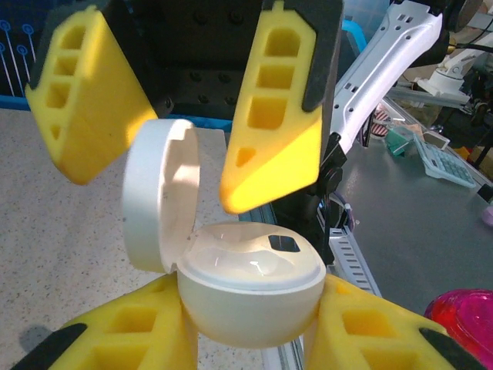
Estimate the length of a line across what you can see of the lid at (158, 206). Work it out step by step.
Real size ≈ 3.7 cm
Edges: (151, 270), (168, 120)
Apparent size = √((168 − 151)² + (270 − 120)²) = 151 px
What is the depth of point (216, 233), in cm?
9.0
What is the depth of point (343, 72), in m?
0.675
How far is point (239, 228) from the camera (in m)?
0.095
